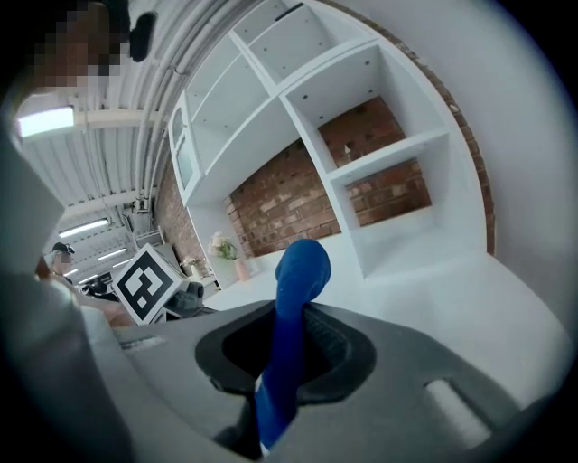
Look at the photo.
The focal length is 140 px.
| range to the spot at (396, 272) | 238 mm. |
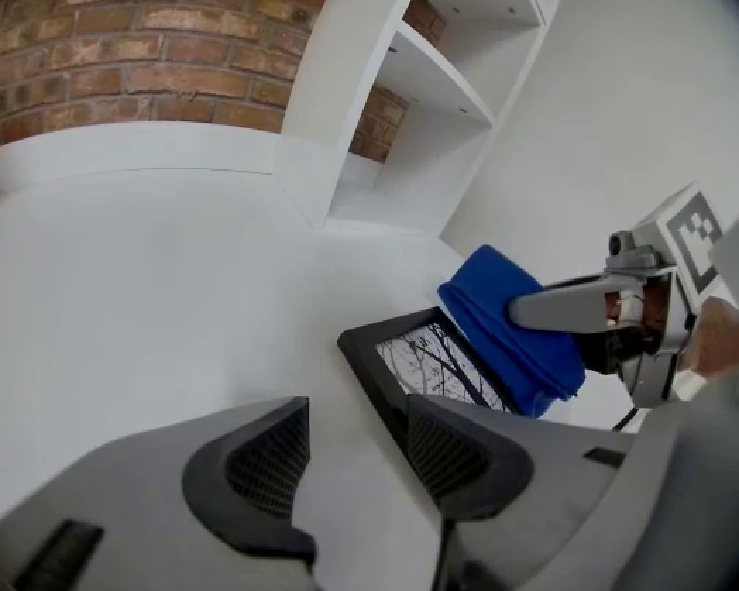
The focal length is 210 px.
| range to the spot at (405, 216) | 415 mm. |
